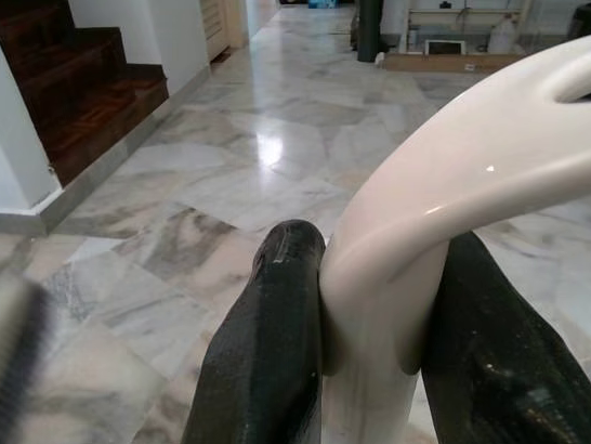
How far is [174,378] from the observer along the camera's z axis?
96.1 cm

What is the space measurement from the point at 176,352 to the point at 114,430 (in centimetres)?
20.3

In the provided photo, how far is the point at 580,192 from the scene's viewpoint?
0.185 ft

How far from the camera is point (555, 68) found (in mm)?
62

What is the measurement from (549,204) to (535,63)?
0.076 feet

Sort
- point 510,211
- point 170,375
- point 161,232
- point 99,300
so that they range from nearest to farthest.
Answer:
point 510,211 → point 170,375 → point 99,300 → point 161,232

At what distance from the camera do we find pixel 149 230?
140.8 centimetres

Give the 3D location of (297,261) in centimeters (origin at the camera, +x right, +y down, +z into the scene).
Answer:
(0.0, 0.7, 7.3)

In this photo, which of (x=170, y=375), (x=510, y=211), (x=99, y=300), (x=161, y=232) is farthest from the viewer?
(x=161, y=232)

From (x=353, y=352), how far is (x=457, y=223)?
0.101 ft

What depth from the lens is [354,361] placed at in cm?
7.5

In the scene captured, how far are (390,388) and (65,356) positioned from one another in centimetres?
113.0

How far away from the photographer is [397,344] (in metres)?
0.072

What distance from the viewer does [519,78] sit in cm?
6.4

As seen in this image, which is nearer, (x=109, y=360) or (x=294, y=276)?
(x=294, y=276)

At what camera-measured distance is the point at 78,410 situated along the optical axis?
0.913m

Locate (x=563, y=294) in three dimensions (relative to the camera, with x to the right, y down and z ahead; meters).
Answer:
(0.688, 0.185, 1.103)

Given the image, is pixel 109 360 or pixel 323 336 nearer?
pixel 323 336

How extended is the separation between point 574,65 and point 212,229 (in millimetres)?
1371

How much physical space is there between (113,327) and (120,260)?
26.2 centimetres

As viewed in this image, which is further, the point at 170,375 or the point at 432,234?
the point at 170,375

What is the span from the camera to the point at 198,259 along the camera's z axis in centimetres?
127.9

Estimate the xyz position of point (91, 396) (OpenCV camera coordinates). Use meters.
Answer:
(-0.440, 0.377, 0.937)
